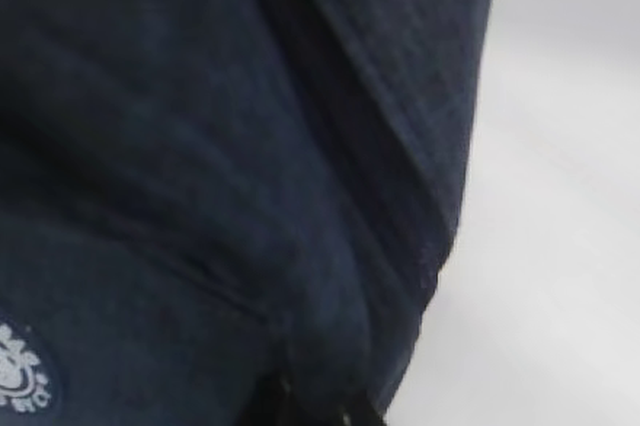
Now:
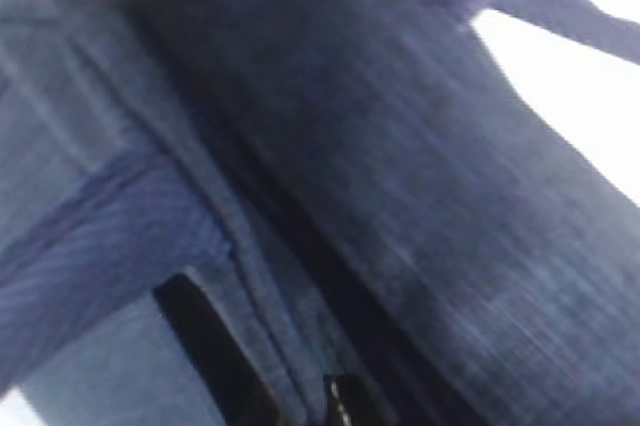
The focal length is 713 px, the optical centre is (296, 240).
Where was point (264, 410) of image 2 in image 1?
on the gripper
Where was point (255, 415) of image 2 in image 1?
on the gripper
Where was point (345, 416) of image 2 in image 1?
on the gripper
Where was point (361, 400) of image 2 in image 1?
on the gripper
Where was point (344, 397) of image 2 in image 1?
on the gripper
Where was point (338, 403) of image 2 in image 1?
on the gripper
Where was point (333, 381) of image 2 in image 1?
on the gripper
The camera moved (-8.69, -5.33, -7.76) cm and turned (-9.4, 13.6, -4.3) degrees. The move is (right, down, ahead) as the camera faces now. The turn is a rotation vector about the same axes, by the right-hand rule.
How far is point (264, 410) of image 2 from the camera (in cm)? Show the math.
Same point in image 1: it moves with the camera, so can't triangulate
Depth ≈ 10.2 cm
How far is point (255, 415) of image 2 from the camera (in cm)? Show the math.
Same point in image 1: it moves with the camera, so can't triangulate
Depth ≈ 10.1 cm
